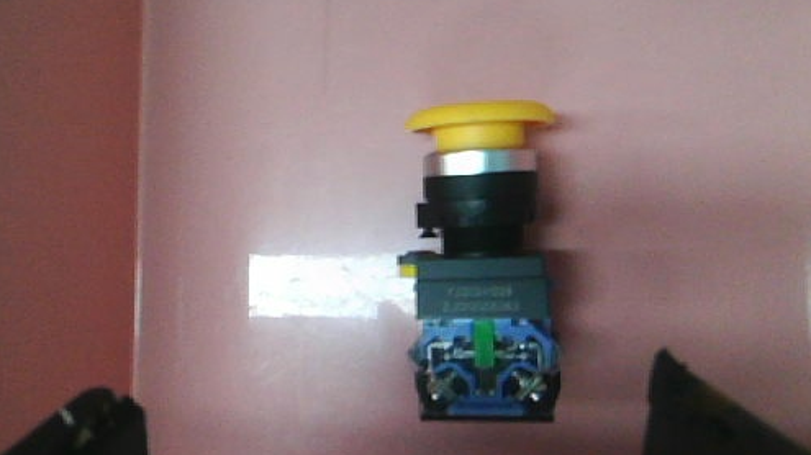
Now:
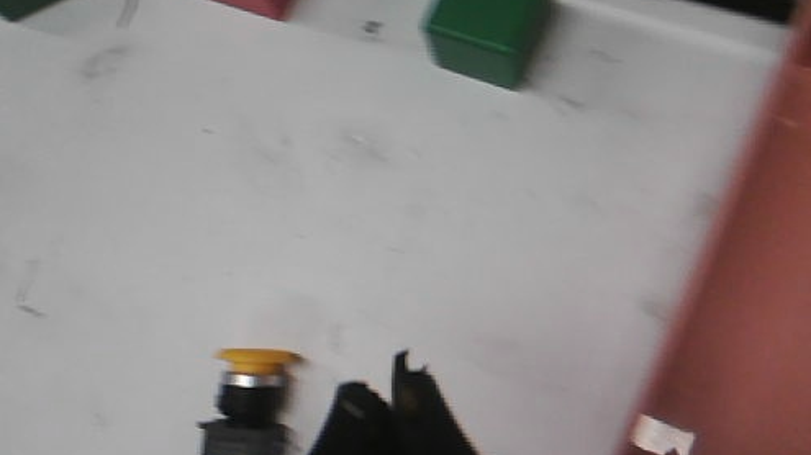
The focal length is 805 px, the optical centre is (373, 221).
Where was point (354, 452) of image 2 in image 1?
on the gripper
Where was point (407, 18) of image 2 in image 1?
out of view
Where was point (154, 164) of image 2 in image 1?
out of view
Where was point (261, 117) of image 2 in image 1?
out of view
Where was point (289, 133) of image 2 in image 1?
out of view
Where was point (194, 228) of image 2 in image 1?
out of view
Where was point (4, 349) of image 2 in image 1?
out of view
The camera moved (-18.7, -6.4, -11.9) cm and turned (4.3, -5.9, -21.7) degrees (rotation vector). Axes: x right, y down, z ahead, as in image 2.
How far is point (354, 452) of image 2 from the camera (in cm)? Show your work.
Same point in image 1: it moves with the camera, so can't triangulate
Depth ≈ 9.0 cm
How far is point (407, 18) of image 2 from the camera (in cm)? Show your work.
Same point in image 1: out of view, so can't triangulate
Depth ≈ 44.1 cm
